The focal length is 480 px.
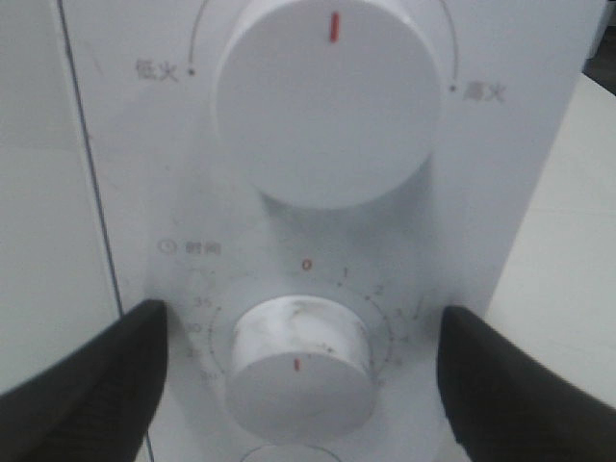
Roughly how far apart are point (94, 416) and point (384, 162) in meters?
0.06

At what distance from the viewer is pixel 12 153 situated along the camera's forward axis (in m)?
0.10

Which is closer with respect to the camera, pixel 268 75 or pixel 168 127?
pixel 268 75

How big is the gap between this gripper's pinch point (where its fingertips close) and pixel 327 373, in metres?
0.01

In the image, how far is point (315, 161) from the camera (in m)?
0.08

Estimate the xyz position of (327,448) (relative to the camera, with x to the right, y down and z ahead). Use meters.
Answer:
(0.006, 0.075, 0.155)

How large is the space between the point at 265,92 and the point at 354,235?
44 millimetres

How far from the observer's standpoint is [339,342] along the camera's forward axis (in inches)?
4.40

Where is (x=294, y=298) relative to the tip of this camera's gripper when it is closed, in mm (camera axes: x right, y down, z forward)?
(-4, -10, -2)

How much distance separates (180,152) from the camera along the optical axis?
9.7cm

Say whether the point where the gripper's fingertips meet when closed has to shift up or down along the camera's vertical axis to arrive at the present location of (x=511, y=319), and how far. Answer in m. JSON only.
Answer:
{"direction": "down", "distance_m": 0.033}

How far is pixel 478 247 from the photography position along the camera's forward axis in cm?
11.1

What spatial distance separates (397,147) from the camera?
80 millimetres

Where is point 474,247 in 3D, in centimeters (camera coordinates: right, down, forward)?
(3.8, 0.8, 11.1)

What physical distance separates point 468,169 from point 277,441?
8.3cm

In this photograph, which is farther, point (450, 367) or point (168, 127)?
point (450, 367)

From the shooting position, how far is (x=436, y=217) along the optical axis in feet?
0.35

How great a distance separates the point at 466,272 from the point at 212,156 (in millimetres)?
65

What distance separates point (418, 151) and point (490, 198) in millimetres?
32

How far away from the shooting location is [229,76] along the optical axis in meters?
0.07

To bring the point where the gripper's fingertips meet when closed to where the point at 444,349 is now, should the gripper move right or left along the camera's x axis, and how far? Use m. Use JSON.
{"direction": "right", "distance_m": 0.033}

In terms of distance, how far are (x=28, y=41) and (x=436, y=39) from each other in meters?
0.07

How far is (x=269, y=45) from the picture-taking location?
0.234 feet

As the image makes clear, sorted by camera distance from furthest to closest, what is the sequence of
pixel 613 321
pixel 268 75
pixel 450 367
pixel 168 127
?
pixel 613 321 > pixel 450 367 > pixel 168 127 > pixel 268 75

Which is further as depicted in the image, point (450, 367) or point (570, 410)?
point (450, 367)

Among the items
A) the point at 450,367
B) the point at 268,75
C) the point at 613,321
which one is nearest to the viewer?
the point at 268,75

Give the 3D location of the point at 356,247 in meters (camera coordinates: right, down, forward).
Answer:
(0.011, 0.008, 0.110)
